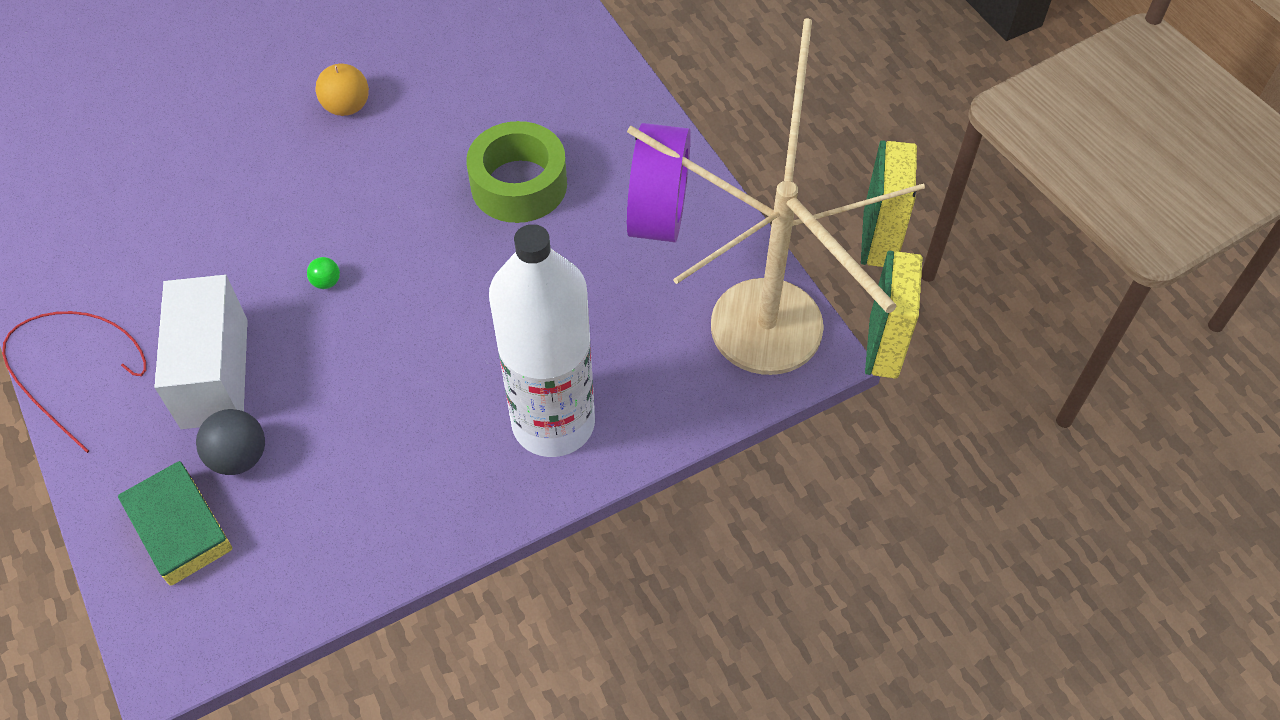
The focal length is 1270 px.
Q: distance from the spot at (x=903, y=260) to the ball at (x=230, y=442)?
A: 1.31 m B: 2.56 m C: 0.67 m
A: C
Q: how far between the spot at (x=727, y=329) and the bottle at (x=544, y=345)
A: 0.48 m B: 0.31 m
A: B
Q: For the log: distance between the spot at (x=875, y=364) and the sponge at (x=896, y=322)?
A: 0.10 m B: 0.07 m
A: B
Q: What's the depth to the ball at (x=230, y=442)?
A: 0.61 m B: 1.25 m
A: B
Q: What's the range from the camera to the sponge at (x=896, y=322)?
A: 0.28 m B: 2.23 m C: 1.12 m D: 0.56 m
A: C
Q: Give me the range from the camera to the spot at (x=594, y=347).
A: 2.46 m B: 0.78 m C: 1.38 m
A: C
